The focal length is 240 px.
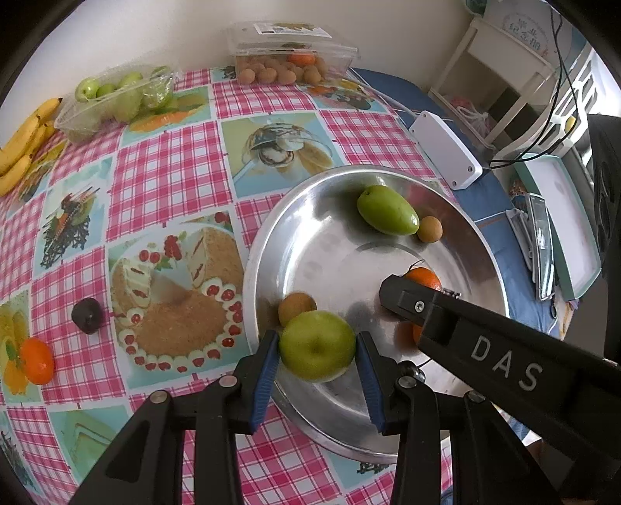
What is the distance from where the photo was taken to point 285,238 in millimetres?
160

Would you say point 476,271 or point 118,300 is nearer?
point 118,300

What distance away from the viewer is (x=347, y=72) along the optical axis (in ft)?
1.073

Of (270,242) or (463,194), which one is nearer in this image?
(270,242)

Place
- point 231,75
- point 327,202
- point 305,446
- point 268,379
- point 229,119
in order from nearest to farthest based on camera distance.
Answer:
1. point 268,379
2. point 305,446
3. point 327,202
4. point 229,119
5. point 231,75

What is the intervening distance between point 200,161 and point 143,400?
0.206 meters

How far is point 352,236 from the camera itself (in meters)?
0.194

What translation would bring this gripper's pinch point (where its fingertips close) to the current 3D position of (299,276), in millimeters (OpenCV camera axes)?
(-11, -33, 39)

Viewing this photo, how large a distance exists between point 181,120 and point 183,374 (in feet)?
0.847

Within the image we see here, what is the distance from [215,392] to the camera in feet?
0.219

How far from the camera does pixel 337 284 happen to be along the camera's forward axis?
0.581 ft

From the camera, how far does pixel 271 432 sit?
0.131 meters

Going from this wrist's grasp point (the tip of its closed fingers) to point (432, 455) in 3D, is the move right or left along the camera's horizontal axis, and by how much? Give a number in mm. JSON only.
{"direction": "right", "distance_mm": 30}

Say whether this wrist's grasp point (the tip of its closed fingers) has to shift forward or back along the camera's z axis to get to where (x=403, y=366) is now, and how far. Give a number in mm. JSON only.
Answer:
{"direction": "forward", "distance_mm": 20}

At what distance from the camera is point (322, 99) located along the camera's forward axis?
25.8 cm

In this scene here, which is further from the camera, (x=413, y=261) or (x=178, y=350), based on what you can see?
(x=413, y=261)

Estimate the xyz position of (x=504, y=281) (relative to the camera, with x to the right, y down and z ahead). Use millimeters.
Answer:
(238, 10, 229)

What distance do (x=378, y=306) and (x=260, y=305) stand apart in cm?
9.3

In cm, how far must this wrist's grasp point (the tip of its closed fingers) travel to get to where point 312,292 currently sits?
4.5

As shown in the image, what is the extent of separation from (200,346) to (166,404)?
0.288 feet

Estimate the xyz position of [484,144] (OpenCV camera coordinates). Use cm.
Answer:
(36.6, -27.8, 35.9)

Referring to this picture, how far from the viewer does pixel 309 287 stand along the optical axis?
6.69 inches

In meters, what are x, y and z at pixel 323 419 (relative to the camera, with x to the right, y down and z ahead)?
(0.005, 0.086, 0.123)

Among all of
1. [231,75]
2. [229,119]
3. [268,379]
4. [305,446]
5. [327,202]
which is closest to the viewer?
[268,379]

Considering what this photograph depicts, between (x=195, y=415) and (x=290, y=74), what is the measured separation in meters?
0.380

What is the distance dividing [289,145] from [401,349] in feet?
0.704

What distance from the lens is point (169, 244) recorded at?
0.157m
